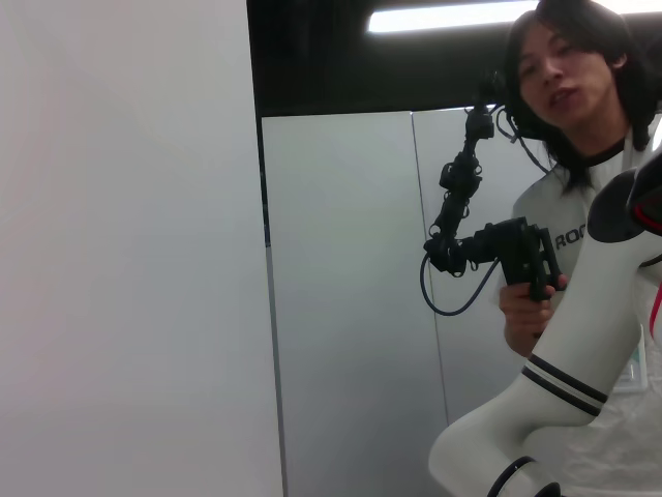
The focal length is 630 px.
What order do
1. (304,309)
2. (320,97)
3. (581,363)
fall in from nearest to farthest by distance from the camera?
(581,363), (304,309), (320,97)

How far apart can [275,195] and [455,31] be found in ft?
8.459

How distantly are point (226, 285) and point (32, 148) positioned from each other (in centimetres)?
30.6

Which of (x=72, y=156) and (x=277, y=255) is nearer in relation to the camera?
(x=72, y=156)

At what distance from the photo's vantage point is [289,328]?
51.22 inches

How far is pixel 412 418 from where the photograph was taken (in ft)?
4.307

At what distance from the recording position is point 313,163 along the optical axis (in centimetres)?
144.6

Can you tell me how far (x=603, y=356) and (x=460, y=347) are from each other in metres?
0.732

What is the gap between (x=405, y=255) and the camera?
1400 millimetres

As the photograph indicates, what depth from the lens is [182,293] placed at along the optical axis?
0.831 meters

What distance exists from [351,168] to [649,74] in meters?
0.670

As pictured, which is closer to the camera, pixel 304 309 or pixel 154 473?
pixel 154 473

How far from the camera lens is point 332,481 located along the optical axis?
1.268 metres

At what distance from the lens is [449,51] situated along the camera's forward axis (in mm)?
3546

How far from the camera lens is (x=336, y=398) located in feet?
4.242

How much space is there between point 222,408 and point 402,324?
0.617m

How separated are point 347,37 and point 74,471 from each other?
3118 millimetres

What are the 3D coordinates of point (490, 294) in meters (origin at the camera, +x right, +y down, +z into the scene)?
(0.368, 0.096, 1.395)

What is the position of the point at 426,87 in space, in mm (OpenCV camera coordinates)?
(569, -910, 3511)

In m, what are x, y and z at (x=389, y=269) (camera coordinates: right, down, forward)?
(0.144, 0.041, 1.382)

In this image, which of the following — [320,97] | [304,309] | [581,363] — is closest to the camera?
[581,363]

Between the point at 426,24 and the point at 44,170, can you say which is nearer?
the point at 44,170

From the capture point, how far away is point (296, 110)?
3390mm
